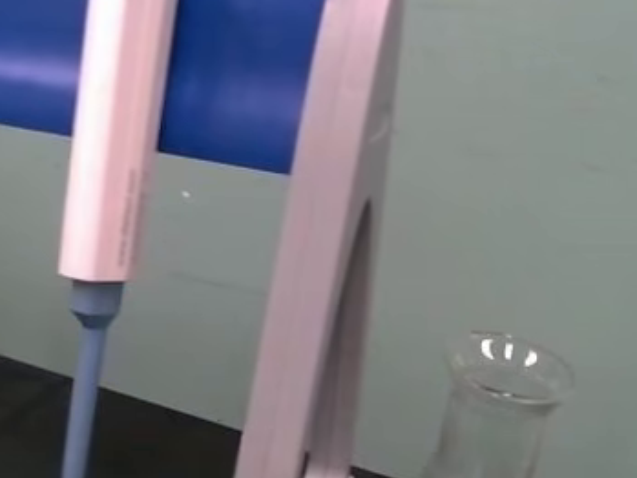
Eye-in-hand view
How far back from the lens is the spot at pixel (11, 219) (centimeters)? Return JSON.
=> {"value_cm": 79.3}
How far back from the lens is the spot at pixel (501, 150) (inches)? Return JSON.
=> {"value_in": 23.9}
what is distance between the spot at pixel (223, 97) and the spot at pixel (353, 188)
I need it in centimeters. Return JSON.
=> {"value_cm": 5.6}
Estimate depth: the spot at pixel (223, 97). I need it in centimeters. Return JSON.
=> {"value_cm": 25.0}
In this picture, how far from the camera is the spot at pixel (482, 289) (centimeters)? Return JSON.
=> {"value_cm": 64.3}
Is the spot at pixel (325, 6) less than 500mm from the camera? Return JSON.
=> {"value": true}
